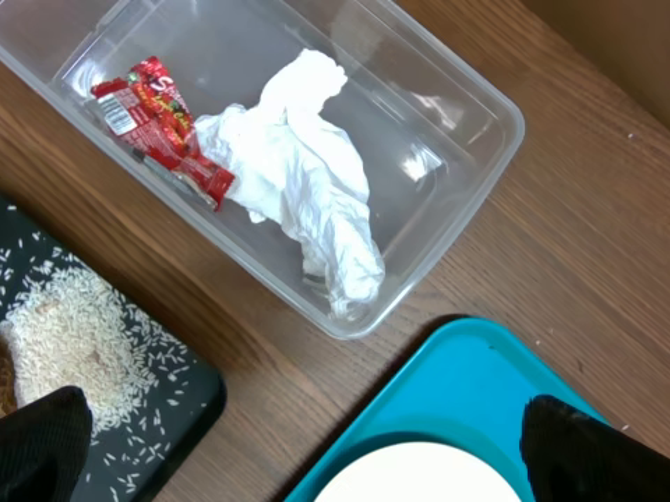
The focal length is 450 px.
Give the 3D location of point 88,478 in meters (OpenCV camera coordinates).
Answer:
(-0.186, 0.172, 0.327)

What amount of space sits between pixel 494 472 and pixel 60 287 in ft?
1.23

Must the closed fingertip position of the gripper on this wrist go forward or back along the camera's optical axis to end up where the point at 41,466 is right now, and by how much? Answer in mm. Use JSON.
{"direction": "back", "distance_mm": 19}

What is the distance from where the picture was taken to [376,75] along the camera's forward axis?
0.38 m

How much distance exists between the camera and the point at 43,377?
1.084 ft

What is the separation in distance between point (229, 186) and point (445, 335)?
0.690 feet

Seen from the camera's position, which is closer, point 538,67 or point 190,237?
point 190,237

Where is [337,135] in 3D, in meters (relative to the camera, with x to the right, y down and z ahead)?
(0.001, -0.083, 0.330)

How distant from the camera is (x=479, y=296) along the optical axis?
0.39 meters

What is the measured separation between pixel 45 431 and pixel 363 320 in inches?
10.70

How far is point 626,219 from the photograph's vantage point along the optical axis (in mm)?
417

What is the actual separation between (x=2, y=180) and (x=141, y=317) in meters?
0.16

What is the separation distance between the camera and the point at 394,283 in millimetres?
302

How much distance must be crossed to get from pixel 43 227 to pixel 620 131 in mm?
505

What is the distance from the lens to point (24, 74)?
270mm

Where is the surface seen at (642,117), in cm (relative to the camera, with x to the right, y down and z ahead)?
(28.2, -12.2, 43.0)

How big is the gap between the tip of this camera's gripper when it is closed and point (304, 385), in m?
0.28

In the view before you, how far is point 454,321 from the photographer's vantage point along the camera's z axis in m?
0.37

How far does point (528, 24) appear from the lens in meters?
0.42

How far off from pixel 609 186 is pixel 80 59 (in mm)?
469

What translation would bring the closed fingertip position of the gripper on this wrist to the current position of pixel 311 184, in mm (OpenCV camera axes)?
(-10, -80, 223)

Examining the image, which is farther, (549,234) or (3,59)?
(549,234)

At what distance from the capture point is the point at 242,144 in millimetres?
336

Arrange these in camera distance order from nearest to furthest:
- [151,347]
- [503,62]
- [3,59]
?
[3,59], [151,347], [503,62]

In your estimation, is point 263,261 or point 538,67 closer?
point 263,261

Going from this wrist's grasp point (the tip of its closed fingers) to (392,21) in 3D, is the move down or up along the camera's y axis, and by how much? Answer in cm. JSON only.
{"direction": "up", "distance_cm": 18.4}

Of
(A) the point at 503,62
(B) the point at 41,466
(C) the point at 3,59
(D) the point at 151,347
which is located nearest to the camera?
(B) the point at 41,466
